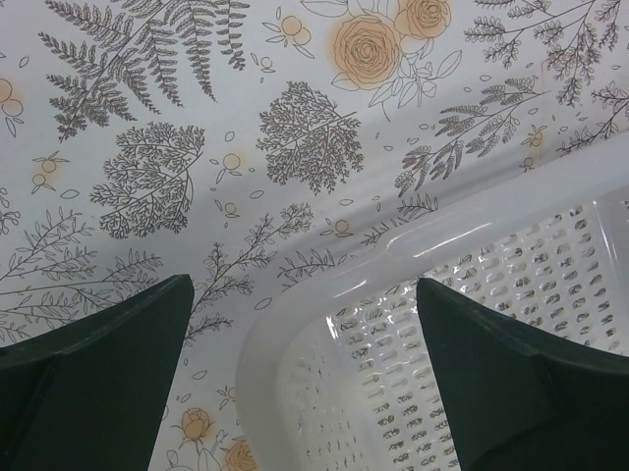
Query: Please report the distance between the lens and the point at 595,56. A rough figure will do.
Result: about 23cm
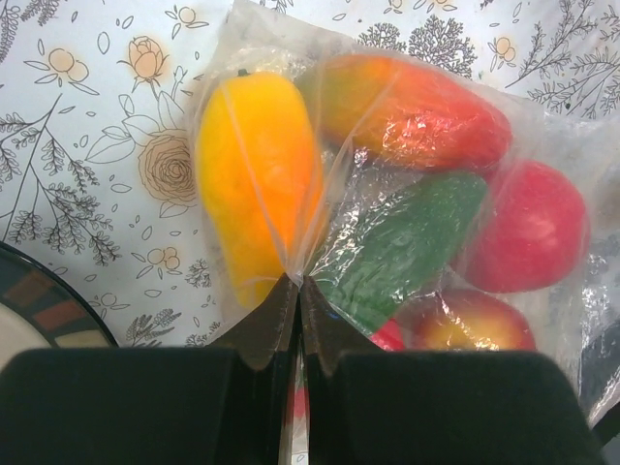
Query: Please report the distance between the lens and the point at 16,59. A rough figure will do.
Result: about 18cm
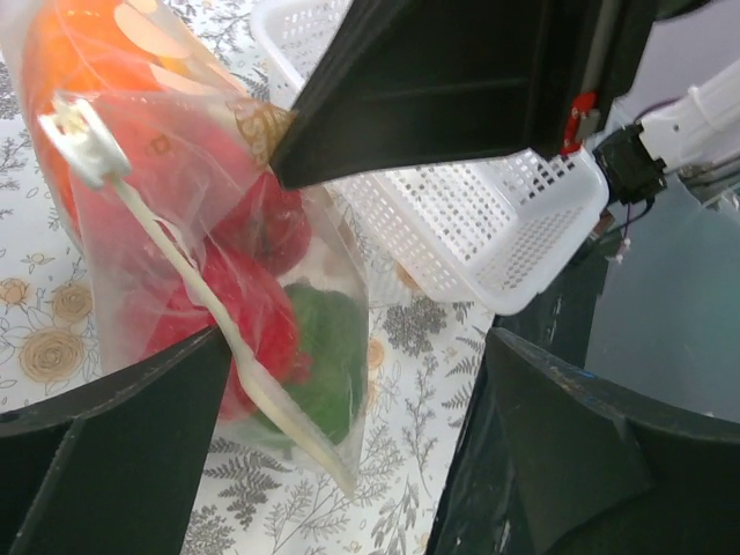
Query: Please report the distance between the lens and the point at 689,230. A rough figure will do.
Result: about 74cm
